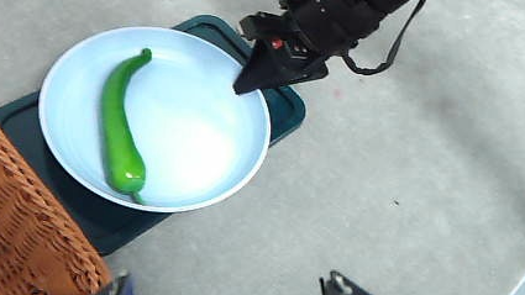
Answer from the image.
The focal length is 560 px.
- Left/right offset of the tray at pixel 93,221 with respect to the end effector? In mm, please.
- 112 mm to the left
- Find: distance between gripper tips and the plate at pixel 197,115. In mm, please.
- 416 mm
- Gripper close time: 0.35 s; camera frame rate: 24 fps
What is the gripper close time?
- The gripper close time is 0.35 s.
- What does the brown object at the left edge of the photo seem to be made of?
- It seems to be made of woven wicker or a similar woven material.
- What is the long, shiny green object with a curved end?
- A green pepper
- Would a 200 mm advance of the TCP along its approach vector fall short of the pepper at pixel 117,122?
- yep
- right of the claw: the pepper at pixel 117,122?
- nope
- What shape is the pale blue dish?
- The pale blue dish is round.
